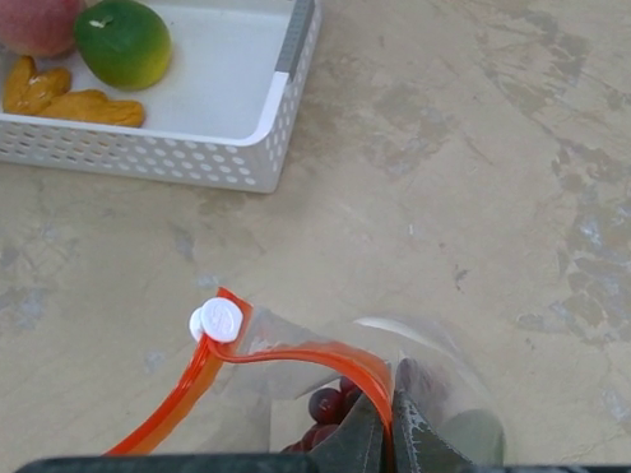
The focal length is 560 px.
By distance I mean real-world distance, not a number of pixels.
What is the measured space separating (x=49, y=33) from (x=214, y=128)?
0.156 metres

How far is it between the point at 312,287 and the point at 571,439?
212 mm

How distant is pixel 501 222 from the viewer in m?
0.418

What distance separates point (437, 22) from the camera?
0.515m

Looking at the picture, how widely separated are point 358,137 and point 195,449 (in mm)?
272

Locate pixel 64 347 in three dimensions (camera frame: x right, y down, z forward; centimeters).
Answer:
(-18.3, 8.3, 43.3)

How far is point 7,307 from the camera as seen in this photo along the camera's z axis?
0.455m

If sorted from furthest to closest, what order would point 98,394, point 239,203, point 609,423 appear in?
point 239,203 → point 98,394 → point 609,423

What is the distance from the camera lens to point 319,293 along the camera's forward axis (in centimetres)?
41.8

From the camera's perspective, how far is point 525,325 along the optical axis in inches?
15.02

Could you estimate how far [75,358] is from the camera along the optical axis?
42.8 cm

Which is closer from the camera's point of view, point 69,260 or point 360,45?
point 69,260

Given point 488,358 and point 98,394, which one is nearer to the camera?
point 488,358

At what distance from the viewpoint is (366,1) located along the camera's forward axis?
1.765 ft

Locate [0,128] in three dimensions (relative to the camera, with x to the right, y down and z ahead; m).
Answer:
(-0.229, -0.079, 0.447)

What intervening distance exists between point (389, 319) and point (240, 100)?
0.238 meters

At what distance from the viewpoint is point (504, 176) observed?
1.429 feet

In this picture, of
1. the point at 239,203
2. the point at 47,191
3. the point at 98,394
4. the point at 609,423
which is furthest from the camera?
the point at 47,191

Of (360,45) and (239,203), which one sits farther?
(360,45)

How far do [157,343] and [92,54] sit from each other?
0.810ft

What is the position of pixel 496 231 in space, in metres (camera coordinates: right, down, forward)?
(0.141, -0.004, 0.416)

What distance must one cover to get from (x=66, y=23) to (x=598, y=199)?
465mm

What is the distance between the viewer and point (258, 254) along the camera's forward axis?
0.440m
